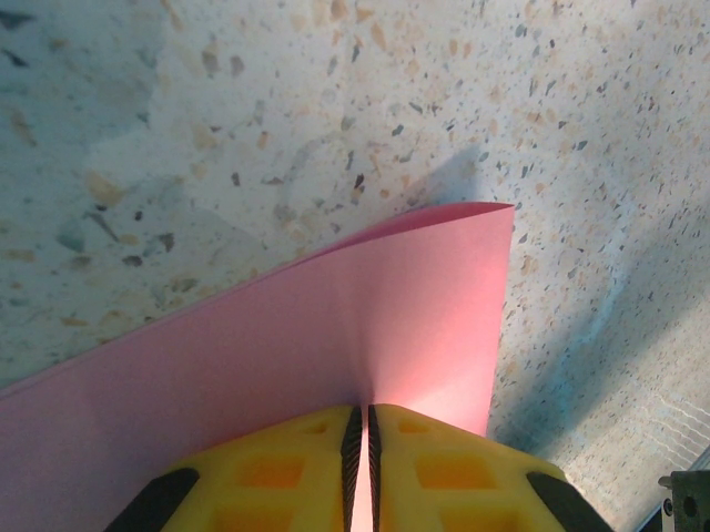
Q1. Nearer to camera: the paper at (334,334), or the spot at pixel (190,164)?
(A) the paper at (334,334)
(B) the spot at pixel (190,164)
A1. B

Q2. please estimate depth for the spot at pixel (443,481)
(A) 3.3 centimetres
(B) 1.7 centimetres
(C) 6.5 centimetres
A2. C

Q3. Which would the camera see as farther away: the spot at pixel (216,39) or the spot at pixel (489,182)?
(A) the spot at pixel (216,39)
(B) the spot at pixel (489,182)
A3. B

